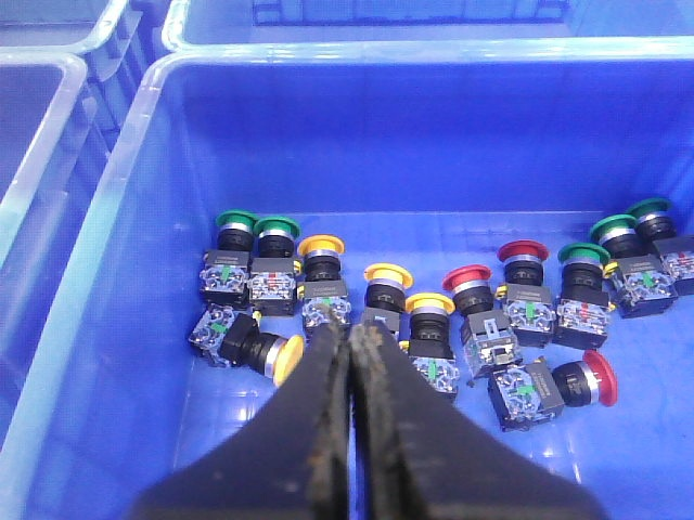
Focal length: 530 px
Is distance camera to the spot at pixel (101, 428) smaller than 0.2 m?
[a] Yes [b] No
[b]
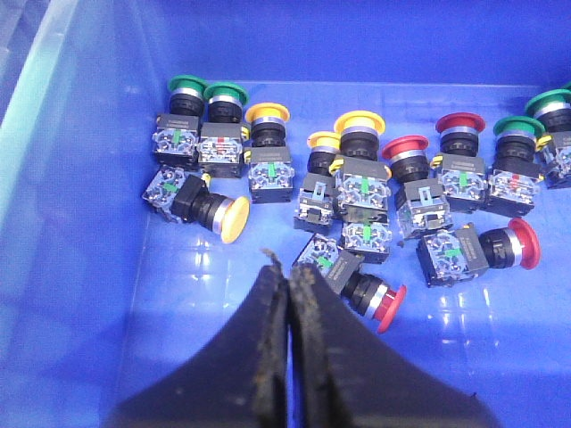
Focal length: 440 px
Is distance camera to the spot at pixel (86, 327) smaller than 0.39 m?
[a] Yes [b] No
[a]
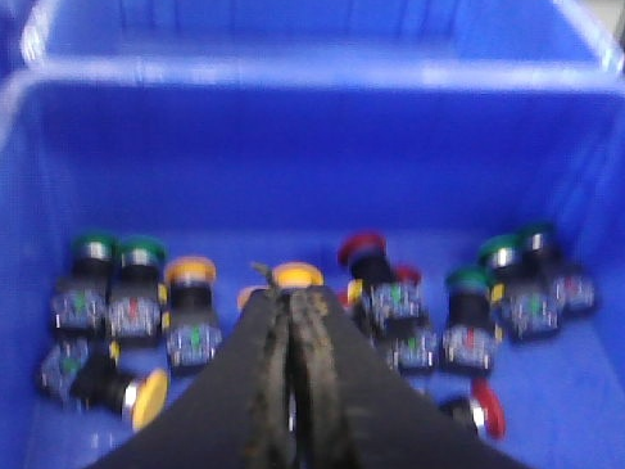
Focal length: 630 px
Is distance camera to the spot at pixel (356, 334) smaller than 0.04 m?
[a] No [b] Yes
[a]
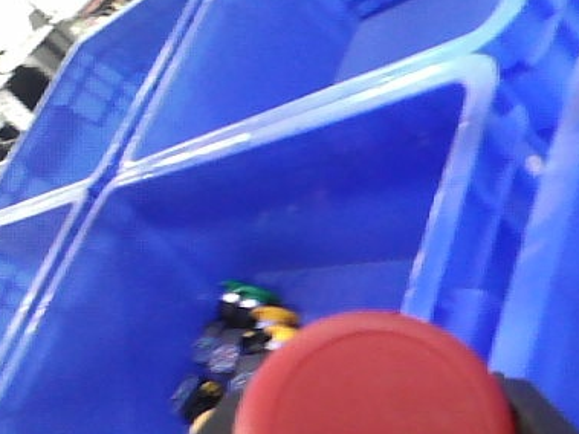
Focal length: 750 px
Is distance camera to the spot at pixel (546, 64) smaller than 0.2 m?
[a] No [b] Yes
[a]
